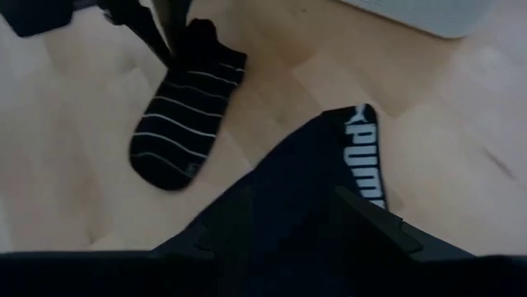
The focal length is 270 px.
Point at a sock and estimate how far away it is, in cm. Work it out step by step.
Pixel: (174, 135)
Opposite edges: (152, 184), (218, 42)
Size in the image = √((218 - 152)² + (184 - 42)²) = 157 px
Real size ≈ 15.7 cm
Distance = focal length × real size / size in the image = 270 × 15.7 / 157 = 27.0 cm
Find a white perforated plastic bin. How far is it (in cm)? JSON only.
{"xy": [447, 17], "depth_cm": 26.1}
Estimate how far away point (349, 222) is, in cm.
8.6
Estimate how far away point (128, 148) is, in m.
0.259
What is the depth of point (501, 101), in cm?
23.8
